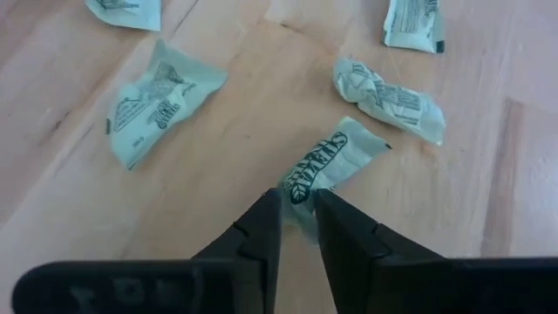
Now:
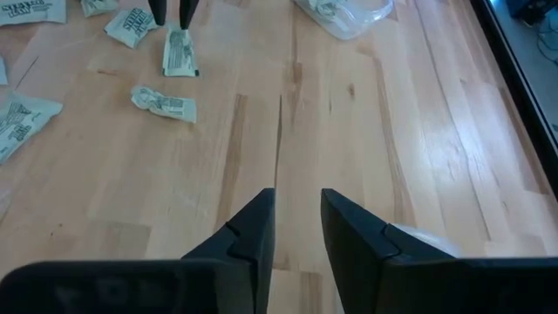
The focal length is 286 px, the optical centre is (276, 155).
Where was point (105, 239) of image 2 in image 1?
out of view
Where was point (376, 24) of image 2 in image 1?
out of view
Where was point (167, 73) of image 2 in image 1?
[389, 41]
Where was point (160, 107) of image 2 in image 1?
[381, 104]
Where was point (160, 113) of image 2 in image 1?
[377, 115]
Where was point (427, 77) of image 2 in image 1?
out of view
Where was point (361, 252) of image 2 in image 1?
on the gripper
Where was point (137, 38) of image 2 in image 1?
out of view
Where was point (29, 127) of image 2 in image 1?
[177, 107]
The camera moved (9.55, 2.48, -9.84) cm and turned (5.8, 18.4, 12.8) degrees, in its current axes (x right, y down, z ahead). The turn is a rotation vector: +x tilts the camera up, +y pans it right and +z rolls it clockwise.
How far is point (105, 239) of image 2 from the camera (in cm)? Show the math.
Same point in image 1: out of view, so can't triangulate
Depth by eye ≈ 18.8 cm
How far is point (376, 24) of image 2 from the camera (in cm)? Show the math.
Same point in image 1: out of view, so can't triangulate
Depth by eye ≈ 40.0 cm
